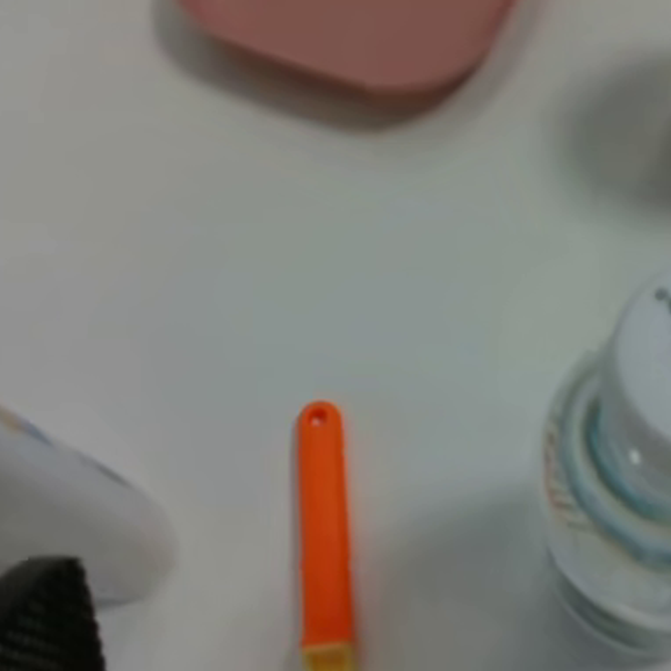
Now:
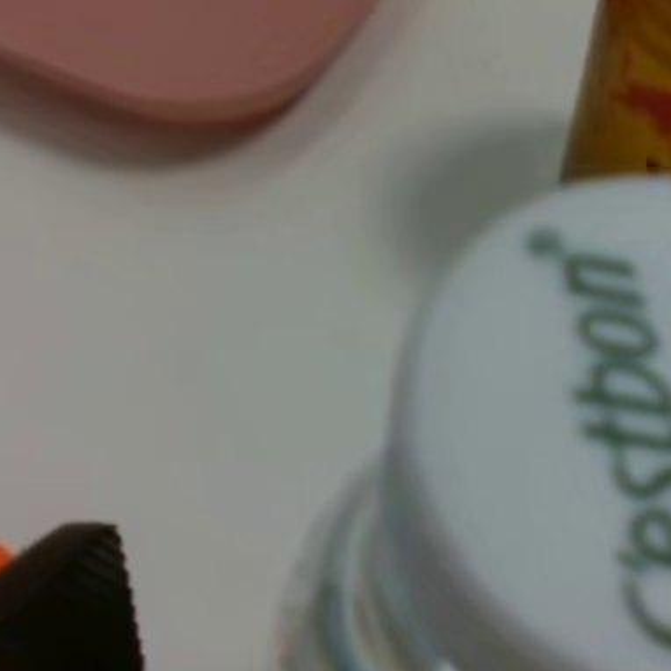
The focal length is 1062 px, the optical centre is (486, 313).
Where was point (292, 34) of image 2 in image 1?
[473, 3]
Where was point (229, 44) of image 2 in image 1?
[427, 20]
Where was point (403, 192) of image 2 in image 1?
[569, 125]
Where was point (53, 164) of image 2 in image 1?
[321, 140]
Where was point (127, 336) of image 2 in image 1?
[391, 262]
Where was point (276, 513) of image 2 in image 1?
[505, 376]
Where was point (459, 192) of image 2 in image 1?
[612, 120]
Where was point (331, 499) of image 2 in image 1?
[540, 364]
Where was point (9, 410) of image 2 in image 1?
[327, 321]
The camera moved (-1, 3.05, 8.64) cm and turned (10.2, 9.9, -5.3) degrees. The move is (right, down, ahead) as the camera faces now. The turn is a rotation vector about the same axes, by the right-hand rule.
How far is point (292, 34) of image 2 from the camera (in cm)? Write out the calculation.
Match in image 1: (473, 3)
Lens distortion: small
Without the rotation = (473, 3) rotated by (-10.2, -9.9, 5.3) degrees = (310, 189)
Parallax in y = 189 - 34 = 155 px
Pixels from centre = 189 - 313 = -124 px
Depth = (focal length · move down - pixels from centre · move ahead) / parallax = (1062 · 3.05 - (-124) · 8.64) / 155 = (3239.1 - (-1071.36)) / 155 = 4310.46 / 155 = 27.8 cm
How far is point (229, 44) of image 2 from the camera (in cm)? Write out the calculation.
Match in image 1: (427, 20)
Lens distortion: small
Without the rotation = (427, 20) rotated by (-10.2, -9.9, 5.3) degrees = (263, 199)
Parallax in y = 199 - 44 = 155 px
Pixels from centre = 199 - 313 = -114 px
Depth = (focal length · move down - pixels from centre · move ahead) / parallax = (1062 · 3.05 - (-114) · 8.64) / 155 = (3239.1 - (-984.96)) / 155 = 4224.06 / 155 = 27.3 cm
